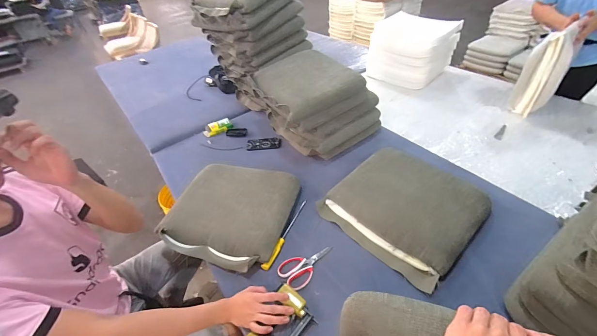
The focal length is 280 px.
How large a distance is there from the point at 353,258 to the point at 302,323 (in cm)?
26.2

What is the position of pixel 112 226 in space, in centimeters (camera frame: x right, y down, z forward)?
(-53.3, 16.7, 78.7)

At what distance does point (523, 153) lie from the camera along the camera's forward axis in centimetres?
144.0

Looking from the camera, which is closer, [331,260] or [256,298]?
[256,298]

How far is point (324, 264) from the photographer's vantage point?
868 mm

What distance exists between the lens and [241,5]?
4.048ft

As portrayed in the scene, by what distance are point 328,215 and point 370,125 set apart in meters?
0.556

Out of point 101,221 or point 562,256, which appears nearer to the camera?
point 562,256

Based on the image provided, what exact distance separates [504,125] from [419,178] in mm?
1049

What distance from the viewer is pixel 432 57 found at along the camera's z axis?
1.985 meters

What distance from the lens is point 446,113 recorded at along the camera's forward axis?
1779 mm

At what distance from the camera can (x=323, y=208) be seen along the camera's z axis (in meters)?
1.026

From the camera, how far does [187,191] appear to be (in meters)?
1.111

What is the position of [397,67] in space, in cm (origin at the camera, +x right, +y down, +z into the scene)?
(76.9, -78.0, 213.4)

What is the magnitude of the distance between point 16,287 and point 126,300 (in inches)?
15.00

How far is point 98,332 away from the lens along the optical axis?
1.959 ft

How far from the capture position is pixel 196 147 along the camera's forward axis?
145.6 centimetres

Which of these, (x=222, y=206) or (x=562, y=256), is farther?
(x=222, y=206)

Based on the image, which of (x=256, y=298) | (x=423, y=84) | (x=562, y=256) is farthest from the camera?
(x=423, y=84)

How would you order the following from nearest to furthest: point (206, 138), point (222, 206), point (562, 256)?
point (562, 256) → point (222, 206) → point (206, 138)

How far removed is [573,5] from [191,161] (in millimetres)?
2432

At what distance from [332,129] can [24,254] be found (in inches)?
40.52

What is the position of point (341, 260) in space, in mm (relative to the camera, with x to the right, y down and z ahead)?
(139, 295, 880)
